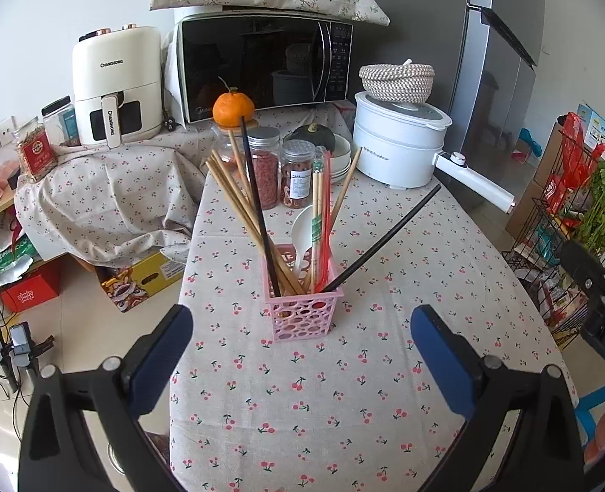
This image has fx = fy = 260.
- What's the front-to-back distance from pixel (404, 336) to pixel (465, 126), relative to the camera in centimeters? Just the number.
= 23.3
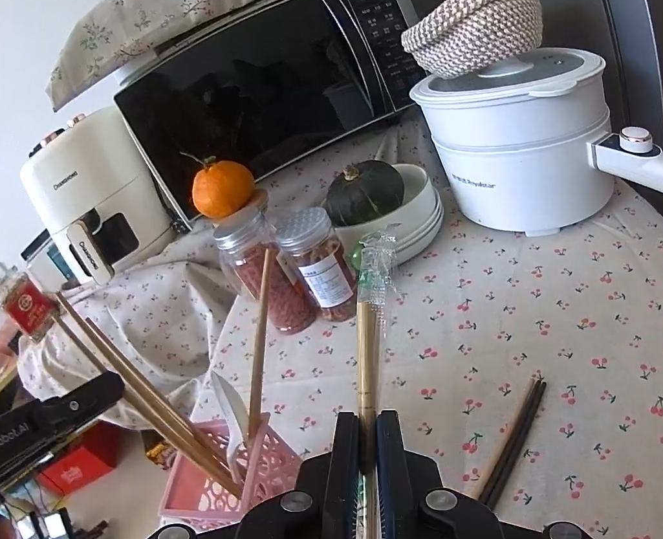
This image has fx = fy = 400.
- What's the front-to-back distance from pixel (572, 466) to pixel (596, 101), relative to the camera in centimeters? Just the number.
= 10.7
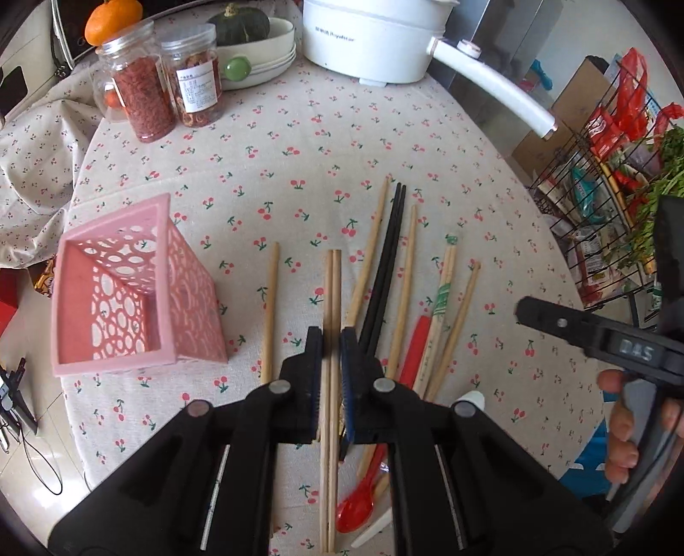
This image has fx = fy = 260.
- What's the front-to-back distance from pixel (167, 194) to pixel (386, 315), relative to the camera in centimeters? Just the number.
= 10.3
